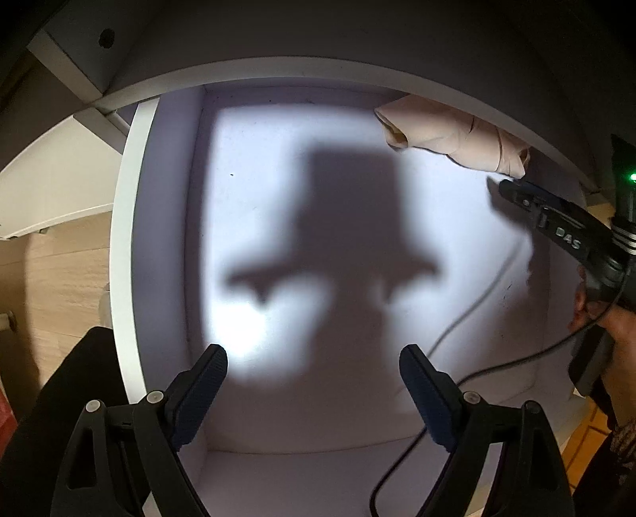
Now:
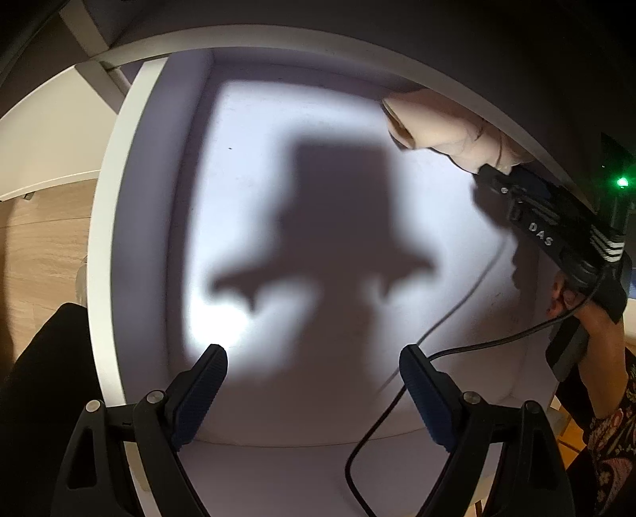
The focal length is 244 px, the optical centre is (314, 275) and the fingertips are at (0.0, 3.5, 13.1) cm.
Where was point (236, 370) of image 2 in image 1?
[253, 374]
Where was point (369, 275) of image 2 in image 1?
[373, 279]
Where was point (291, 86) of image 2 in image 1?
[281, 107]
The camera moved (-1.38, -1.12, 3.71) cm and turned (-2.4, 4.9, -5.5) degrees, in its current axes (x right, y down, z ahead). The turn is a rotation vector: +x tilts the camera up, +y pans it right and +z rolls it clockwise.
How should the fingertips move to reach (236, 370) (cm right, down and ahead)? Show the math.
Match in image 1: (253, 374)
Lens distortion: too large to triangulate
Depth ≈ 15.4 cm
Right of the camera ≈ -5.4 cm
Down from the camera ≈ 6.6 cm
Offset = (right, down, depth) - fingertips = (-5.4, 6.6, 15.4) - (0.0, 3.5, 13.1) = (-5.4, 3.1, 2.3) cm
Would the fingertips close on that exact spot? no
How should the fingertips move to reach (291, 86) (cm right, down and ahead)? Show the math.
Match in image 1: (281, 107)
Lens distortion: too large to triangulate
Depth ≈ 14.4 cm
Right of the camera ≈ -1.7 cm
Down from the camera ≈ -14.4 cm
Offset = (right, down, depth) - fingertips = (-1.7, -14.4, 14.4) - (0.0, 3.5, 13.1) = (-1.7, -17.9, 1.3) cm
Would the fingertips close on that exact spot? no
